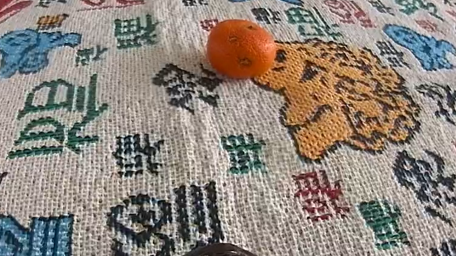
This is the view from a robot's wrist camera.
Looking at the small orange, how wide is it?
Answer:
Roughly 3.3 centimetres.
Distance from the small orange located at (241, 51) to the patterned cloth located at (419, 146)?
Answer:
Roughly 9.6 centimetres.
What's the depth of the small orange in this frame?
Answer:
Roughly 16.4 centimetres.
